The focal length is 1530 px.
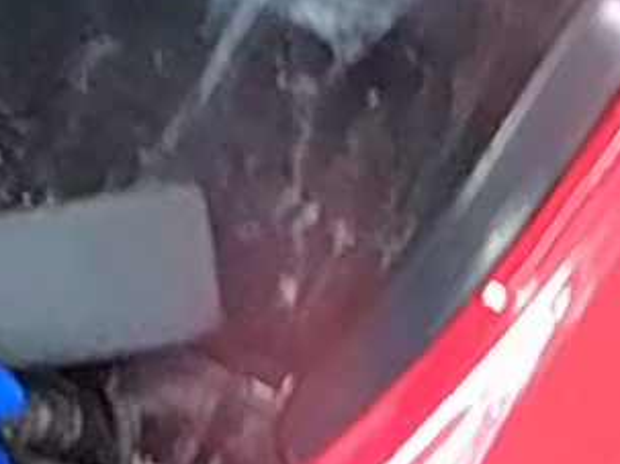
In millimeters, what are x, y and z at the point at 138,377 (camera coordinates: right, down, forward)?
(-51, 44, 462)

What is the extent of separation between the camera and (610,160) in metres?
0.395

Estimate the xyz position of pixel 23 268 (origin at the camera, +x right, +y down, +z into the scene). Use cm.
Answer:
(-8.0, 1.1, 43.8)

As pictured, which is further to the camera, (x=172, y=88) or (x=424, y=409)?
(x=172, y=88)

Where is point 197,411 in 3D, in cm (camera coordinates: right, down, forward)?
(-3.3, 5.3, 45.3)

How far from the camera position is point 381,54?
0.465m

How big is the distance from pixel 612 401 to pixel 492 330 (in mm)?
44

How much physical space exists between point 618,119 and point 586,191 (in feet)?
0.067

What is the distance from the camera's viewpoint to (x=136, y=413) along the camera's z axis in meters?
0.459

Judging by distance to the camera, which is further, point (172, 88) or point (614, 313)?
point (172, 88)

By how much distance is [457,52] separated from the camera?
1.491 feet

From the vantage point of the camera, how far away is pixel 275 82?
0.474 meters

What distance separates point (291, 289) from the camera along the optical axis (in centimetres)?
45.4

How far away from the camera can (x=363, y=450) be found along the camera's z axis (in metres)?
0.385

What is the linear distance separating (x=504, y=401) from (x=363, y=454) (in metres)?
0.041

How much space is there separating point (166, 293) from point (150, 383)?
3.5cm

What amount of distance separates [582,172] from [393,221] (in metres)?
0.071

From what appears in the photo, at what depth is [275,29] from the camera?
48.0cm

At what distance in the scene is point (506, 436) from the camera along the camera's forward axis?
398 millimetres

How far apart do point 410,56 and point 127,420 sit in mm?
138
